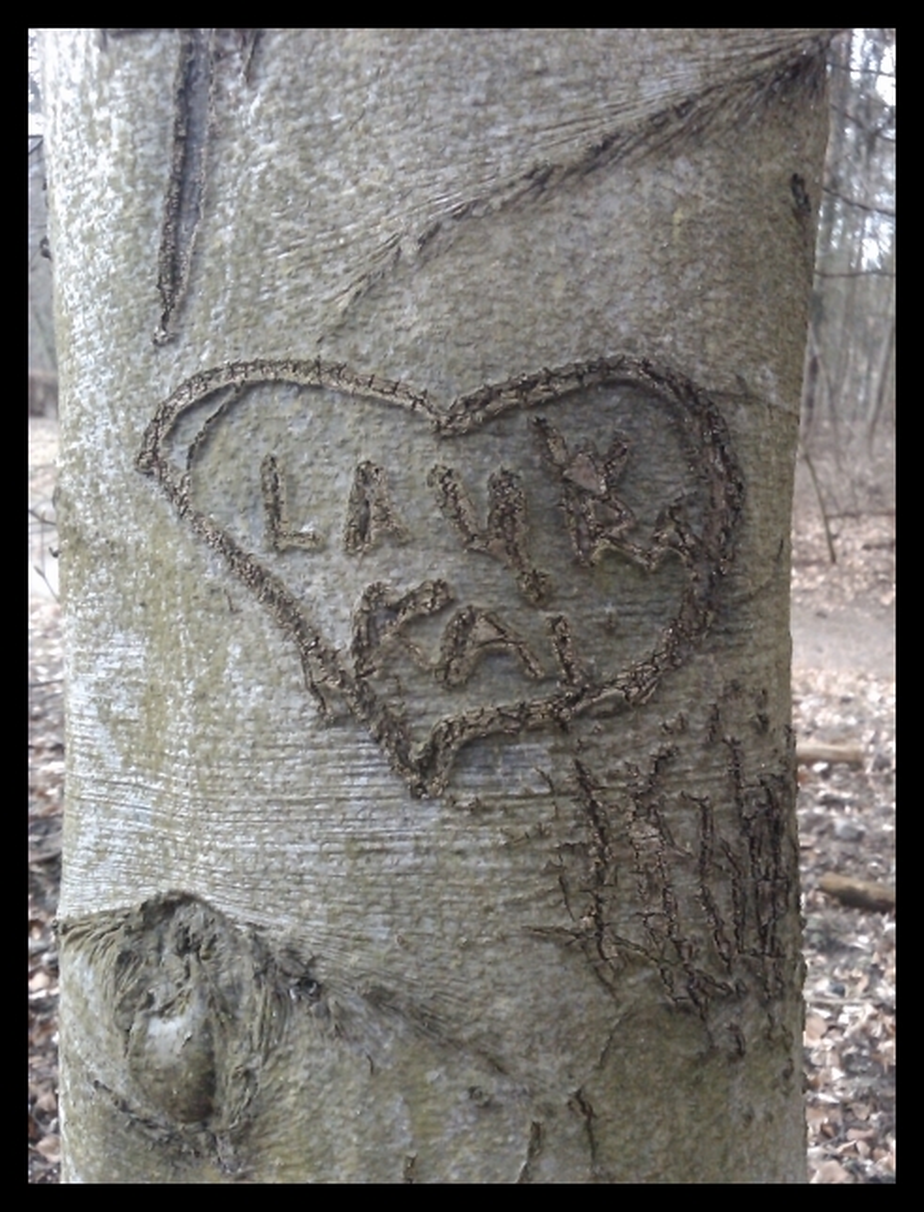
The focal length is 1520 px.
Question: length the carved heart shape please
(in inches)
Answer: 11.8 inches

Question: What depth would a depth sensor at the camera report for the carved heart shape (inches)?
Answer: 29.8 inches

